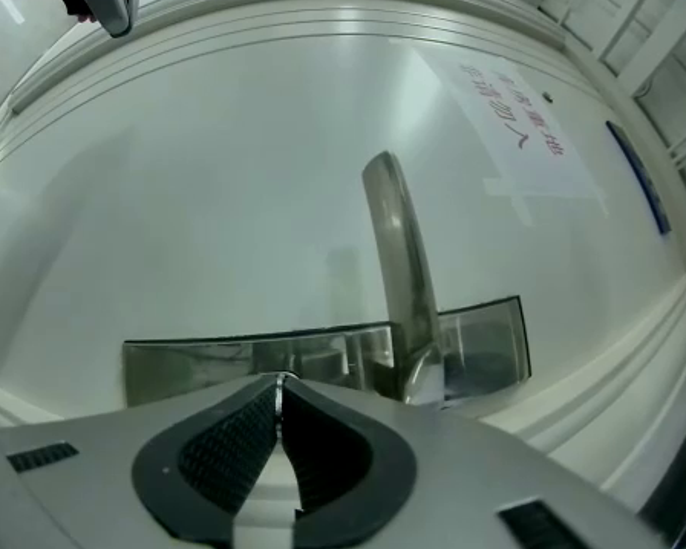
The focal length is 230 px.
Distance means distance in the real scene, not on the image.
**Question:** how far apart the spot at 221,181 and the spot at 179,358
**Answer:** My estimate is 15.8 cm.

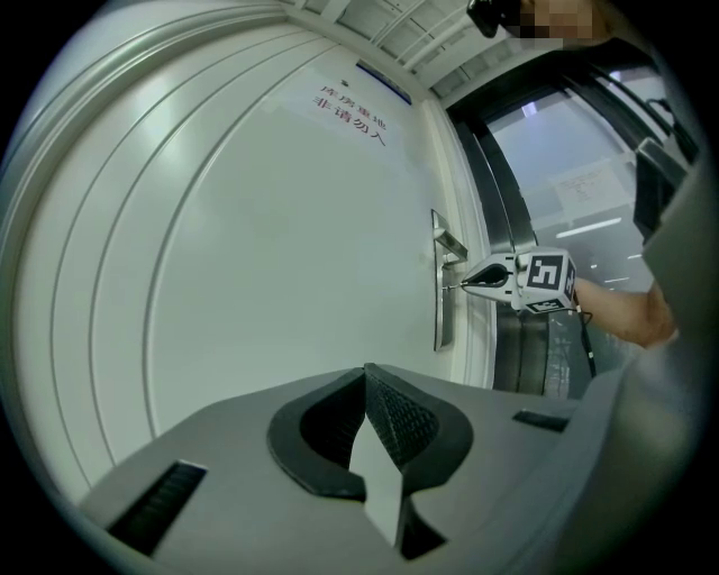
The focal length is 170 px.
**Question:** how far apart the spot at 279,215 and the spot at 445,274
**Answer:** My estimate is 34.8 cm.

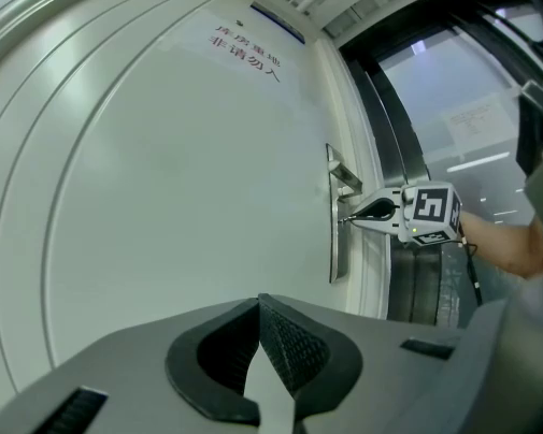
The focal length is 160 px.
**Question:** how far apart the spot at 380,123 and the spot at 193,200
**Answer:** My estimate is 91.1 cm.

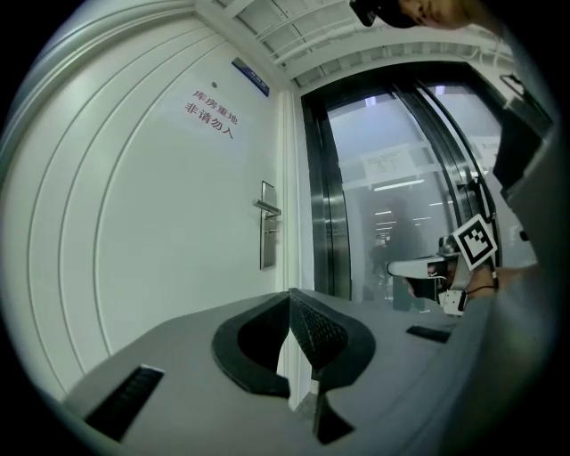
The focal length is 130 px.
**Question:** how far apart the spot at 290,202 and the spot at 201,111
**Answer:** My estimate is 48.0 cm.

